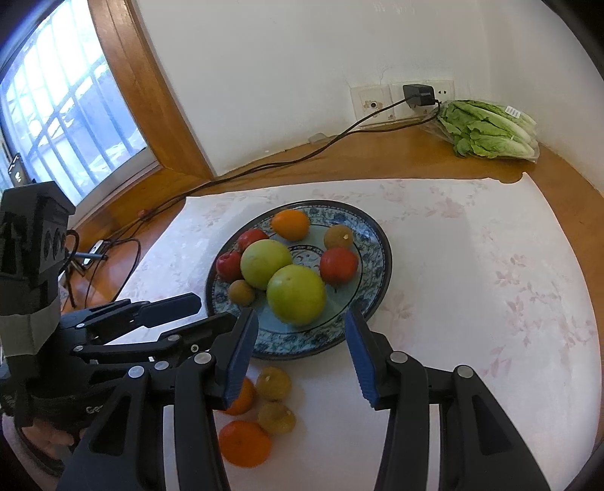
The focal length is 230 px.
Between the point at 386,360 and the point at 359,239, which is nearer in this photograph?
the point at 386,360

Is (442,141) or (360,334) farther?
(442,141)

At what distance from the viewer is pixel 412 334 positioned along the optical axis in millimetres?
151

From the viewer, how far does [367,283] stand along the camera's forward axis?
183 millimetres

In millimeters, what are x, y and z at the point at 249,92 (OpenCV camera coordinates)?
(-103, -312, 364)

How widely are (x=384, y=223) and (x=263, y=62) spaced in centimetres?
37.6

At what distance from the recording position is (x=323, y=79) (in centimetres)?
36.4

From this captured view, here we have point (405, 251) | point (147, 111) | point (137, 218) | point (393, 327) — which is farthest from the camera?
point (137, 218)

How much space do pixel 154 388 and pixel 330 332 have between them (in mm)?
126

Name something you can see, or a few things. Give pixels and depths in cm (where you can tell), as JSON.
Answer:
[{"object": "plate", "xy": [377, 241], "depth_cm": 20.0}, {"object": "cloth", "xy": [490, 301], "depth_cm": 13.9}, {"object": "window", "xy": [64, 124]}]

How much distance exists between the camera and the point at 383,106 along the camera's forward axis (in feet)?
1.32

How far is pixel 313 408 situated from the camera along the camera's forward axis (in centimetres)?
13.6

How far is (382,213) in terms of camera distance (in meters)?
0.24

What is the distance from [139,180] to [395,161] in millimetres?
543

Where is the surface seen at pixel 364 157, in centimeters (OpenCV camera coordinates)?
(10.2, -15.9, 35.2)

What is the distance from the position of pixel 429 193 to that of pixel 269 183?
0.835 ft

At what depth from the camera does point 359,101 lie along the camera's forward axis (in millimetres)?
396

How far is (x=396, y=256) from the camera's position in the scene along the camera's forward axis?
20.2 cm
